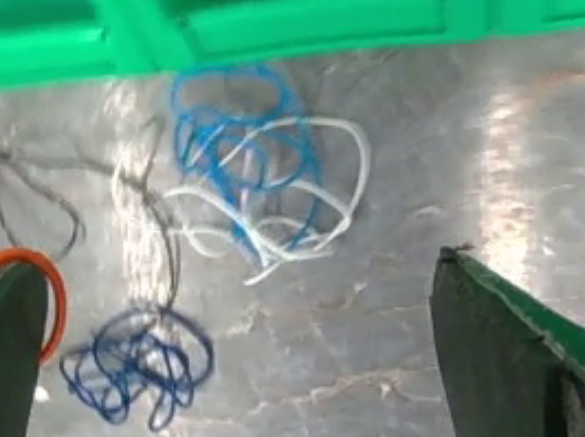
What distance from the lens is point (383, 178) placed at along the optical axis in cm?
34.9

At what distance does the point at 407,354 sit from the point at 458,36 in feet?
0.448

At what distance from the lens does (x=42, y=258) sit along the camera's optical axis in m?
0.377

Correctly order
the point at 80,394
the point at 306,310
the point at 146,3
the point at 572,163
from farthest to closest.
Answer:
1. the point at 80,394
2. the point at 306,310
3. the point at 572,163
4. the point at 146,3

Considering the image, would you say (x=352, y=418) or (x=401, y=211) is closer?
(x=401, y=211)

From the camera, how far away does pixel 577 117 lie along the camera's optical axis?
332 mm

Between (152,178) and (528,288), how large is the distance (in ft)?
0.527

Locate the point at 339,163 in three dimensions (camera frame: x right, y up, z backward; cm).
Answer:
(1.9, 2.3, -35.0)

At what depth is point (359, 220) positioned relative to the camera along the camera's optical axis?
35.4 cm

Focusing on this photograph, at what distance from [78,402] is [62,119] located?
13.1 centimetres

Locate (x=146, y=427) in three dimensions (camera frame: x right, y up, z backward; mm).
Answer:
(-67, -94, -393)

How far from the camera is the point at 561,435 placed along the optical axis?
93 mm

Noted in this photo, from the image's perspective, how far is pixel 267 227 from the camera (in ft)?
1.185

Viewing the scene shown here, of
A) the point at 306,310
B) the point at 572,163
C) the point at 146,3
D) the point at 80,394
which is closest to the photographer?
the point at 146,3

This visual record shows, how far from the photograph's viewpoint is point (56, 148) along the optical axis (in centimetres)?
36.8

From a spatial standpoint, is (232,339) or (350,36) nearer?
(350,36)

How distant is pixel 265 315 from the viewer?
37.1 cm

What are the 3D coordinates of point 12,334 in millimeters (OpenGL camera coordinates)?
(-42, -17, -127)

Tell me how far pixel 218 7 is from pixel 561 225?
158 mm

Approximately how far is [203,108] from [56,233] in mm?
89

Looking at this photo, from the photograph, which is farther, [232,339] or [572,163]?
[232,339]

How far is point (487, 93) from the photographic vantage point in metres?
0.335

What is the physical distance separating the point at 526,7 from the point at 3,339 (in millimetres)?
222
